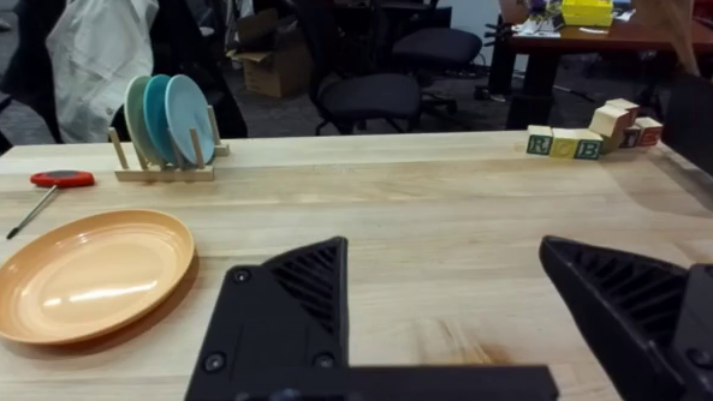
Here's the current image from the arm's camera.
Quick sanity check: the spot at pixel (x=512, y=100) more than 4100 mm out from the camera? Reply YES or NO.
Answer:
NO.
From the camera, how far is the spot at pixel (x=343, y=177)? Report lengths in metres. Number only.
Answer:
0.534
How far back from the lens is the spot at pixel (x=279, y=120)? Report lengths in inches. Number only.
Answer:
102.5
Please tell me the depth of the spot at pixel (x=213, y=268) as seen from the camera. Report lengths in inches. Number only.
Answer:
16.1
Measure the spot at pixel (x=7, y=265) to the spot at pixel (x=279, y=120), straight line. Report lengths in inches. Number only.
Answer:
89.5
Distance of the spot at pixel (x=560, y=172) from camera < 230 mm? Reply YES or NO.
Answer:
NO.
